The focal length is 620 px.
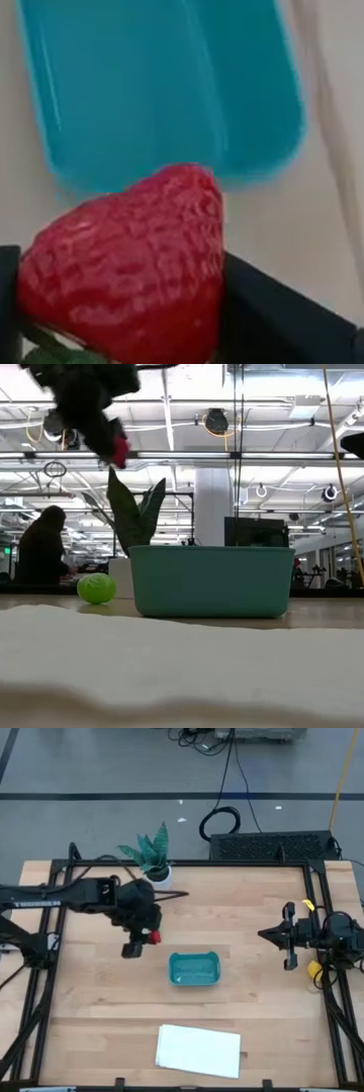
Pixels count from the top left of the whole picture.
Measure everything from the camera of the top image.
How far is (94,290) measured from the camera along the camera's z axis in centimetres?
8.3

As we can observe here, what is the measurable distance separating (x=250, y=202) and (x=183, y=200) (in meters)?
0.214

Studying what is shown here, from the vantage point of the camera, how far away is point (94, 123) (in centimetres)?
29.2

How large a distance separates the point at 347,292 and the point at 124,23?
167 millimetres

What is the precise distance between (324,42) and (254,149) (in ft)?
0.308

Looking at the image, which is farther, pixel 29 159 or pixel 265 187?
pixel 265 187

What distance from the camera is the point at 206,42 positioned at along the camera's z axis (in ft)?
1.032

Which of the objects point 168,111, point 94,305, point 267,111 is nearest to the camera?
point 94,305

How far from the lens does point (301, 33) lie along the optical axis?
0.334 m

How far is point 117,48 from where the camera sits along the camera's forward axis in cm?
30.4

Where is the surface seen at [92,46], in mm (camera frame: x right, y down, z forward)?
(-45, -67, 301)

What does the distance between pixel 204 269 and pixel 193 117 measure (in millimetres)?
219

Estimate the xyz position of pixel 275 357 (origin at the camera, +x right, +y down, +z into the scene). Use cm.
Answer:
(1.1, 2.2, 8.1)

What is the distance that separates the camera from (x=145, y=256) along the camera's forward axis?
0.086 meters

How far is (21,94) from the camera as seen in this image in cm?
28.9

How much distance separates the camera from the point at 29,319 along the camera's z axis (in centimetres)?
8.6

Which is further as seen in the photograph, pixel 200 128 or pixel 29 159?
pixel 200 128
